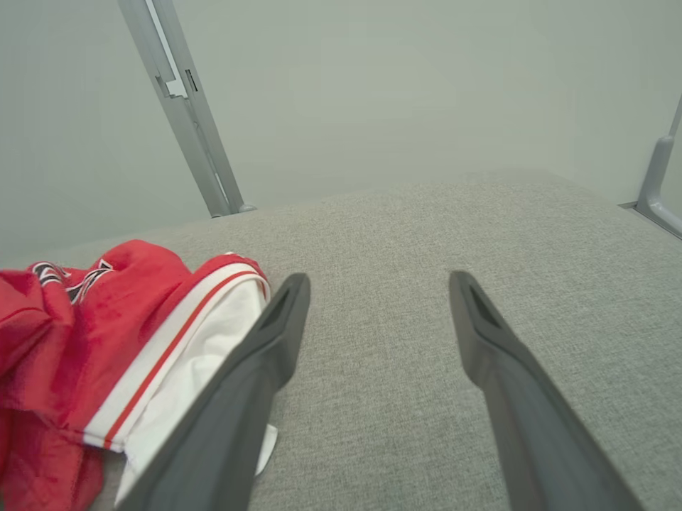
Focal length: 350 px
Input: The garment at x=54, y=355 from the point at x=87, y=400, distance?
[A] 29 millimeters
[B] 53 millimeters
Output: [A] 29 millimeters
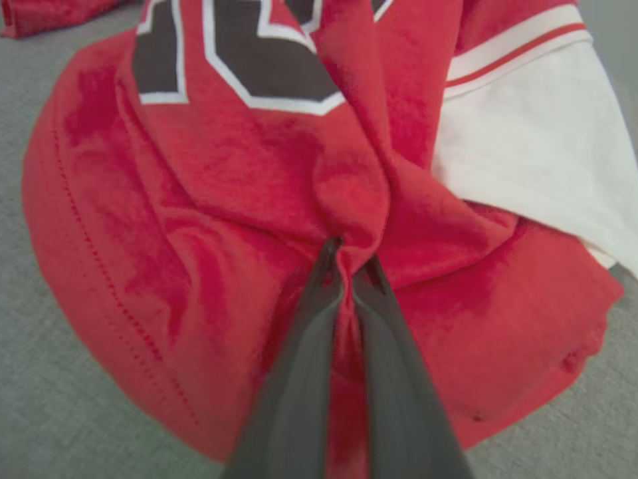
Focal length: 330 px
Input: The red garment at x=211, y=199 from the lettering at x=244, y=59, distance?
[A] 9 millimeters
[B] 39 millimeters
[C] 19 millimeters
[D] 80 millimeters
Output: [B] 39 millimeters
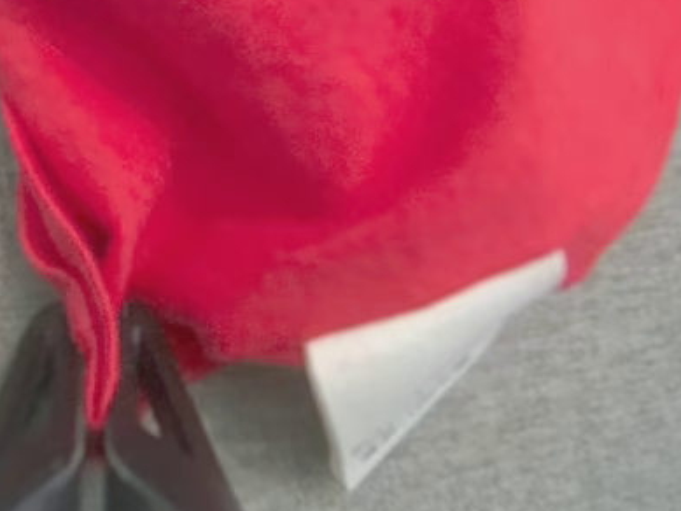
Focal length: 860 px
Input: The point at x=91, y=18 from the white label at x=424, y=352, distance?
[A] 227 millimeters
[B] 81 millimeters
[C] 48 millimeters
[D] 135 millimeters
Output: [C] 48 millimeters
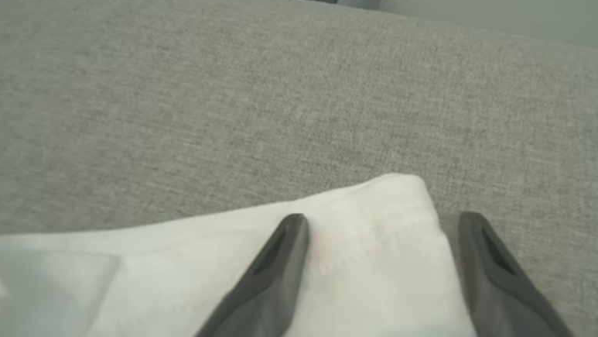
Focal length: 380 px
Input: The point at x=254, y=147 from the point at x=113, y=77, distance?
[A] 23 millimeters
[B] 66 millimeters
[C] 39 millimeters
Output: [B] 66 millimeters
